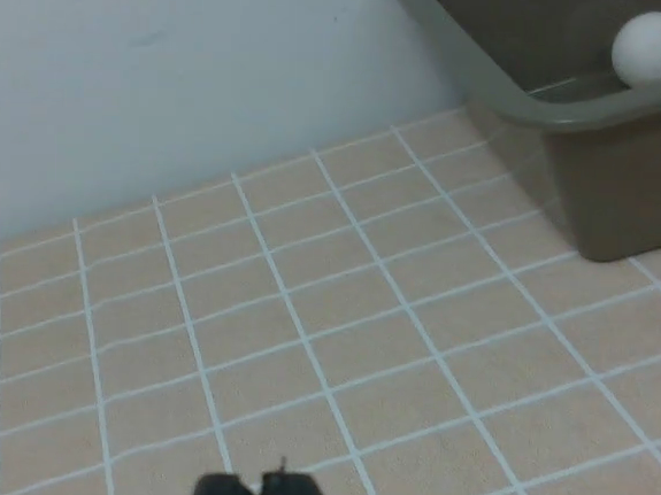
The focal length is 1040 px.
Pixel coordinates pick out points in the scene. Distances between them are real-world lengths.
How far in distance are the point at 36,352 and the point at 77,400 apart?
0.167 feet

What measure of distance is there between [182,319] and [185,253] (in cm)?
5.8

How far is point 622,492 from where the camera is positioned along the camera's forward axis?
34.8 centimetres

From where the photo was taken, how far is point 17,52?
0.539 metres

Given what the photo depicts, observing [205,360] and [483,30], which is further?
[483,30]

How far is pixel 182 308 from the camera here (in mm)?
486

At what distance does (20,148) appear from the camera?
22.28 inches

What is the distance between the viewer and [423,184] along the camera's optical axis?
541mm

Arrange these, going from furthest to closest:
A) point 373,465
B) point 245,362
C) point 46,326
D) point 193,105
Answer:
point 193,105, point 46,326, point 245,362, point 373,465

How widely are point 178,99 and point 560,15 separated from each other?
0.699 feet

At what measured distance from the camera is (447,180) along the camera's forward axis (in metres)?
0.538

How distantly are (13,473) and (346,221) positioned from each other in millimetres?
208

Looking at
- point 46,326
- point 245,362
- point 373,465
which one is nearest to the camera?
point 373,465

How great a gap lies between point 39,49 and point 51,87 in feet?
0.071

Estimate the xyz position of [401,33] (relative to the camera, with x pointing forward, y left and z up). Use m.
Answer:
(0.586, -0.039, 0.118)

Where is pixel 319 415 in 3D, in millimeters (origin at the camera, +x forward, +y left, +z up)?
(406, 4, -66)

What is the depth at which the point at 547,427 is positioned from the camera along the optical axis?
378 millimetres

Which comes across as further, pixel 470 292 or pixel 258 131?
pixel 258 131

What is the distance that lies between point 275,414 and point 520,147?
0.525 feet

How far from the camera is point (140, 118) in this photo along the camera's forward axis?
57.5 centimetres

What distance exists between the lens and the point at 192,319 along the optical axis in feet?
1.564

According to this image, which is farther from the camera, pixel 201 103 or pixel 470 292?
pixel 201 103

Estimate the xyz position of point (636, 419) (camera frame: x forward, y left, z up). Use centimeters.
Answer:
(37.4, -10.7, -6.1)
